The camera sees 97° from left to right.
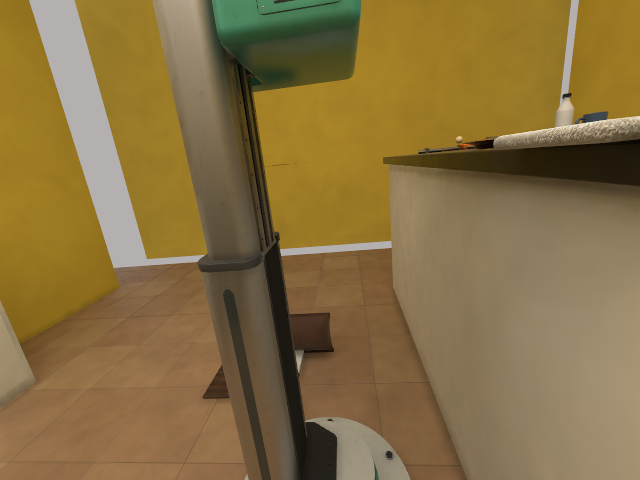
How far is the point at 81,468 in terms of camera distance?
95.3cm

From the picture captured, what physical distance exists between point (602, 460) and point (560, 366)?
0.339ft

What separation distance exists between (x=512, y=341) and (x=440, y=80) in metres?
2.838

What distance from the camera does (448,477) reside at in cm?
81.3

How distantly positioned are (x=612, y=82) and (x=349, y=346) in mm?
2265

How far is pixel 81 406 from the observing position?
122.3 centimetres

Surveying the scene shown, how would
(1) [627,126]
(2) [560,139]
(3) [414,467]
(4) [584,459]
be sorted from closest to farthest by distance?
(1) [627,126]
(2) [560,139]
(4) [584,459]
(3) [414,467]

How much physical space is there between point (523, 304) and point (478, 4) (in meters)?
3.138

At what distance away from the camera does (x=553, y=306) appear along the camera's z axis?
398 millimetres

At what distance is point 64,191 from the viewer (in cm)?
213.8

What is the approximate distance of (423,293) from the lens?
1.146 metres

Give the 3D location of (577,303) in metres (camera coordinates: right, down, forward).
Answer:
(0.324, 0.080, 0.354)

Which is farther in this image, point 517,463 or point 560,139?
point 517,463

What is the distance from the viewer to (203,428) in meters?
1.054

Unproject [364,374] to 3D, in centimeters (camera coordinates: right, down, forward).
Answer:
(19.5, 58.8, 123.3)

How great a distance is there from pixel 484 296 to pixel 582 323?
261mm

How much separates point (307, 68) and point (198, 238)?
311.1 cm

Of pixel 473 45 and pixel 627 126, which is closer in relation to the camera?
pixel 627 126

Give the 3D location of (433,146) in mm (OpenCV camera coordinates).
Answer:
(1133, -934, 2816)

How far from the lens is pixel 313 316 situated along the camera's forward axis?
53.30 inches

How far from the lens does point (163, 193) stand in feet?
10.448

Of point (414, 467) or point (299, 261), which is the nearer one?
point (414, 467)

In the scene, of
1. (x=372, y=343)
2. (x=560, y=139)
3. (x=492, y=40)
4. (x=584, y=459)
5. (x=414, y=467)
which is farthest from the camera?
(x=492, y=40)
